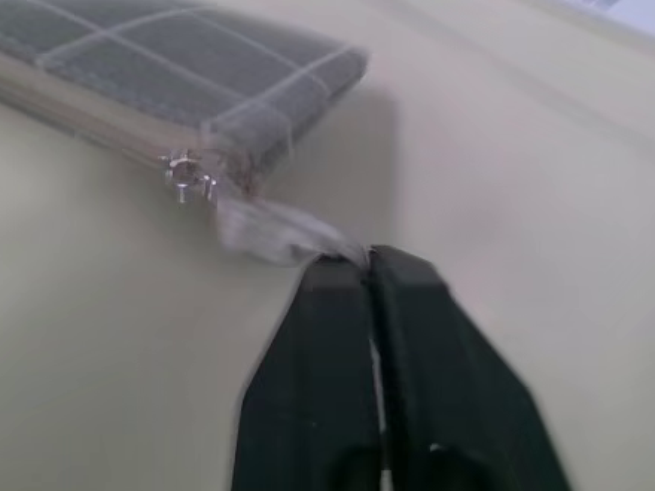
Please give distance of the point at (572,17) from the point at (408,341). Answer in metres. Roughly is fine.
0.28 metres
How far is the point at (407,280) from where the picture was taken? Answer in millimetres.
79 millimetres
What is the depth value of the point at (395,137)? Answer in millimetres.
222 millimetres
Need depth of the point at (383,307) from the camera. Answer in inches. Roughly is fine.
3 inches
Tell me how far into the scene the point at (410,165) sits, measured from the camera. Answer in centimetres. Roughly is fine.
21 centimetres
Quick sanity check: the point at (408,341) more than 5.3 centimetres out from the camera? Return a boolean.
true
